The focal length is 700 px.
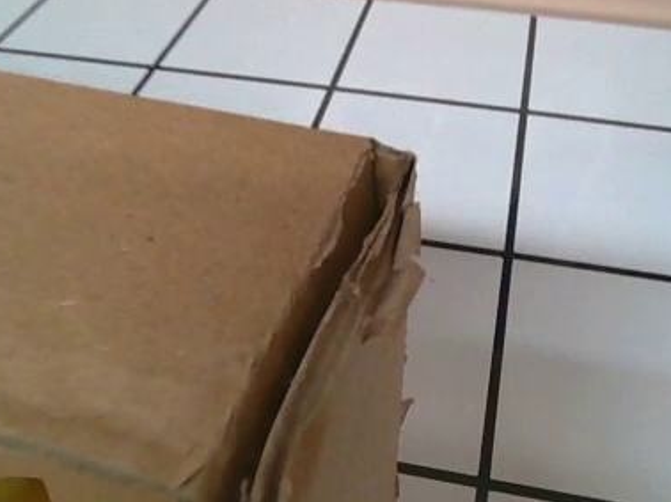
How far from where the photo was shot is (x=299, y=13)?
421mm

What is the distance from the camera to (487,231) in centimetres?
29.2

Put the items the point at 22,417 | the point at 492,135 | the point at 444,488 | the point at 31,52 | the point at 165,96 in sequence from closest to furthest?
the point at 22,417, the point at 444,488, the point at 492,135, the point at 165,96, the point at 31,52

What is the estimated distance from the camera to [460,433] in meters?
0.230

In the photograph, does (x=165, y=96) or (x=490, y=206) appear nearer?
(x=490, y=206)

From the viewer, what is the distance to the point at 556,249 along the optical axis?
0.284m

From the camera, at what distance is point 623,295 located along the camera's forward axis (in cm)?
26.6

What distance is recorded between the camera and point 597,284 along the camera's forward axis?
27.0 cm

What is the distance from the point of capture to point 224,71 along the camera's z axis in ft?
1.250

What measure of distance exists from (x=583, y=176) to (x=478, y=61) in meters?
0.103

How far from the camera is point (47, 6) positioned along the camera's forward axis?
17.21 inches

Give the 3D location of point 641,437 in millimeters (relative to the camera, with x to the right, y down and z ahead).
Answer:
(102, 62, 225)

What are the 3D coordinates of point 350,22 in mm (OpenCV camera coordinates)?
(9, -134, 413)

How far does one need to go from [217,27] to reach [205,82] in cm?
5.6

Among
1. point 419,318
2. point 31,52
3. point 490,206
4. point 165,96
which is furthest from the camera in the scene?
point 31,52

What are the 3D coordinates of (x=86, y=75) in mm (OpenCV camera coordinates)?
(-133, -94, 384)

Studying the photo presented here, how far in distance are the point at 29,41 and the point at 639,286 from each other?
35.3 cm

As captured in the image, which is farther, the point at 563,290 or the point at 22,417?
the point at 563,290

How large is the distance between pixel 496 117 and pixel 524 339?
135 mm

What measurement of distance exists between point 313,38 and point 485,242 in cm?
18.0

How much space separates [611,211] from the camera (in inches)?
11.69

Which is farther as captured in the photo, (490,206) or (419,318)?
(490,206)

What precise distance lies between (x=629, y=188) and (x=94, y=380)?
291 mm
